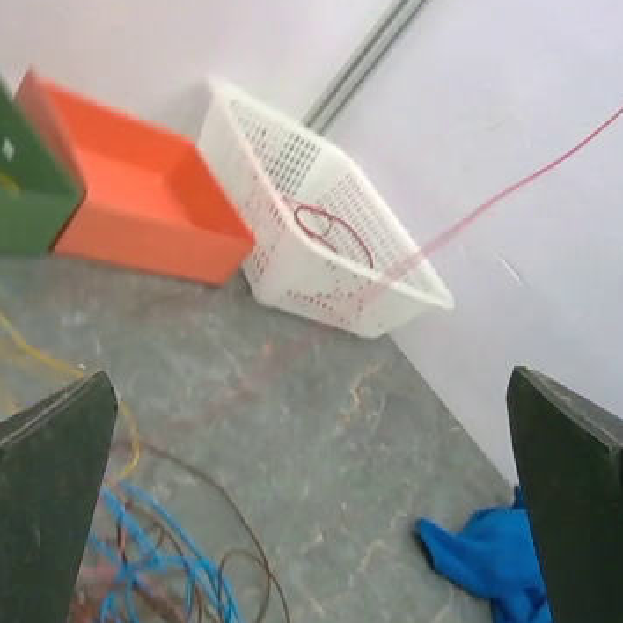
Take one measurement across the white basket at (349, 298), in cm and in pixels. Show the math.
True size ~ 33.3 cm
Edges: (212, 103), (381, 333)
Apparent size = sqrt((381 - 212)**2 + (333 - 103)**2) = 285 px
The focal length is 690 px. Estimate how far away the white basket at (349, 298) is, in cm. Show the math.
Depth = focal length * true size / apparent size = 690 * 33.3 / 285 = 80.6 cm
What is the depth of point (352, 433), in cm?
65.1
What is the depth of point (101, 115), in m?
0.688
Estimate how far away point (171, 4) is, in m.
0.747
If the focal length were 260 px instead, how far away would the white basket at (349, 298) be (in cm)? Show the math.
Depth = focal length * true size / apparent size = 260 * 33.3 / 285 = 30.4 cm
